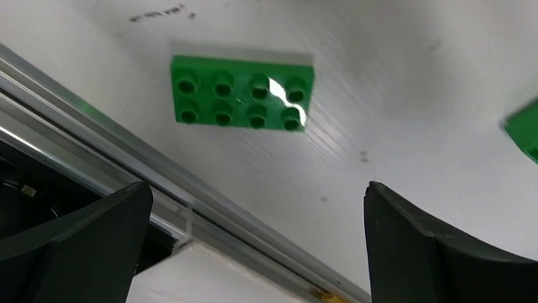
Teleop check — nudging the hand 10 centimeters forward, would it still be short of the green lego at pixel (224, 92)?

No

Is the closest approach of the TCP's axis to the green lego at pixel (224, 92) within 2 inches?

Yes

